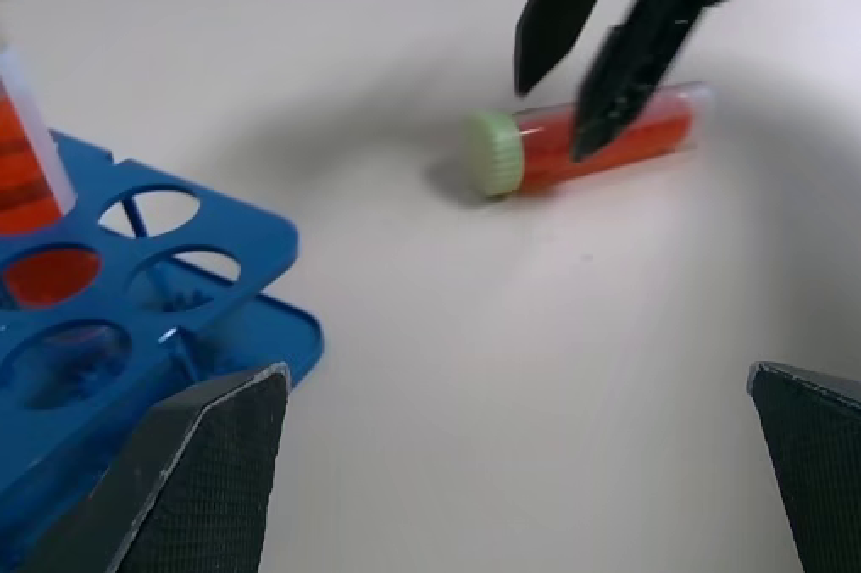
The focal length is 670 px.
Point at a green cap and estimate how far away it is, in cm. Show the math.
Pixel: (494, 151)
Edge pixels: (495, 112), (495, 195)
Size in pixels = 195 - 112 = 83 px
Actual size ≈ 3.2 cm
Depth = focal length × actual size / size in pixels = 670 × 3.2 / 83 = 25.8 cm
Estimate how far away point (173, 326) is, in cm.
15.9
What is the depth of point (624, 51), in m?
0.228
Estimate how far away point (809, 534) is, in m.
0.085
